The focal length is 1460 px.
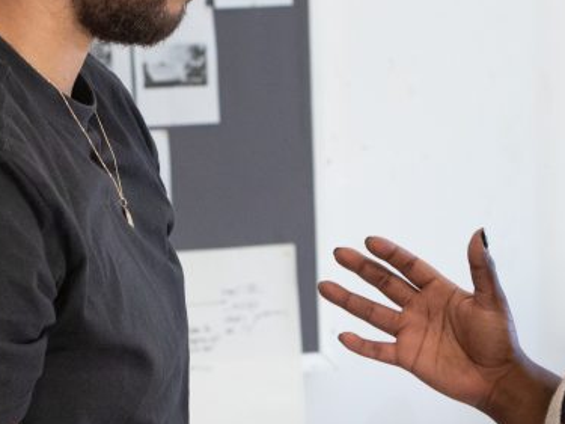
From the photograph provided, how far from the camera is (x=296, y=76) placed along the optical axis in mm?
3665

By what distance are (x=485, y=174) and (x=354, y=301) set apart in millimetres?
2396

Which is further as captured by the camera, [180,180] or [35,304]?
[180,180]

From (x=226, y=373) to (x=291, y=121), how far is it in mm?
645

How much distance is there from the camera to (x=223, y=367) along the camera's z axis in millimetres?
3663

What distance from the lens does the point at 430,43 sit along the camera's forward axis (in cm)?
394

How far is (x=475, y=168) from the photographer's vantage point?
13.1 ft

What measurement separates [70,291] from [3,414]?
131 millimetres

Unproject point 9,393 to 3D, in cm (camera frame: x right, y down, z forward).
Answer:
(-20, 13, 112)

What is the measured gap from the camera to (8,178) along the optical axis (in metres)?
1.13

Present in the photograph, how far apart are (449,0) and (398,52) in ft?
0.67

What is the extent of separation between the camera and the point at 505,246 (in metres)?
4.06

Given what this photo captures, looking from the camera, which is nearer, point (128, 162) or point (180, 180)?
point (128, 162)

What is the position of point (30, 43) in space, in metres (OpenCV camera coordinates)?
(-0.23, -0.15, 1.35)

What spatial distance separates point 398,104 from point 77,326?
2787 millimetres

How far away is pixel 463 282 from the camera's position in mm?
3995

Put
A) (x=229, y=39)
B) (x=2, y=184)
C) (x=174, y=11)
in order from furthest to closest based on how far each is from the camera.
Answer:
1. (x=229, y=39)
2. (x=174, y=11)
3. (x=2, y=184)

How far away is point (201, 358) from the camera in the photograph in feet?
12.0

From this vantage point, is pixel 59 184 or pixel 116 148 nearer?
pixel 59 184

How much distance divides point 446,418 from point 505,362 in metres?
2.43

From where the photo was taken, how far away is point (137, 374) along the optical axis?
1.29 m

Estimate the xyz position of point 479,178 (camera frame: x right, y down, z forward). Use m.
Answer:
(0.54, -0.09, 4.01)

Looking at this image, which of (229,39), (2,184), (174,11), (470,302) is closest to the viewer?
(2,184)
